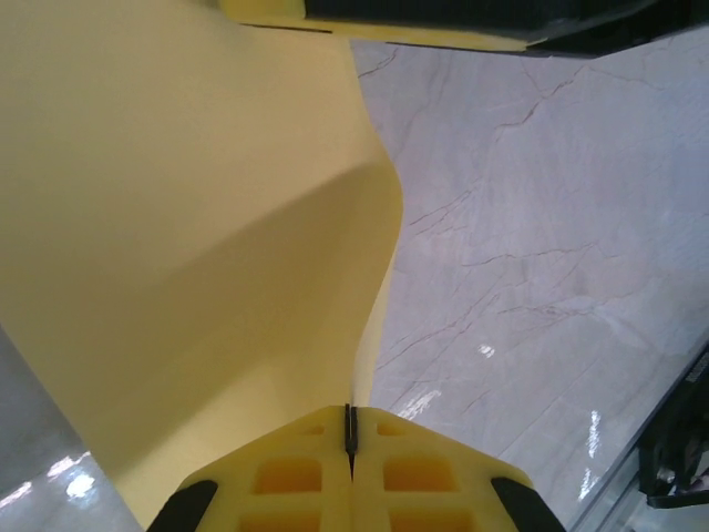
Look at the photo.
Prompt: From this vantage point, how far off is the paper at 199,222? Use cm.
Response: Approx. 10.3 centimetres.

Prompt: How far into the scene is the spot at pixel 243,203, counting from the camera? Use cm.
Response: Approx. 10.9 centimetres.

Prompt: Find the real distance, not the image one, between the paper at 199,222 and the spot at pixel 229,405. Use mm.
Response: Approx. 51 millimetres.

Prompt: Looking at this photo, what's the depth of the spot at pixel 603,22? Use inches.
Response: Approx. 2.3 inches.

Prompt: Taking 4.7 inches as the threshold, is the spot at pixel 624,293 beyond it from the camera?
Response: Yes.

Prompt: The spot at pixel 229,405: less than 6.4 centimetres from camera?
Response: No.

